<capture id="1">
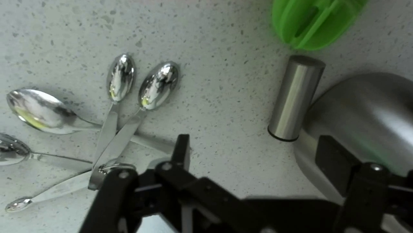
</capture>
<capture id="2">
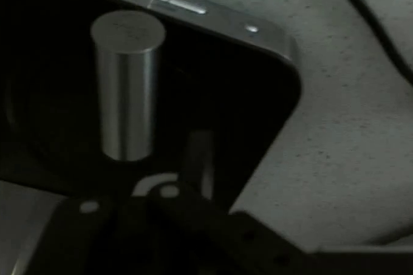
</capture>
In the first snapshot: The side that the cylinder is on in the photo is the right.
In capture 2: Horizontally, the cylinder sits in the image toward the left.
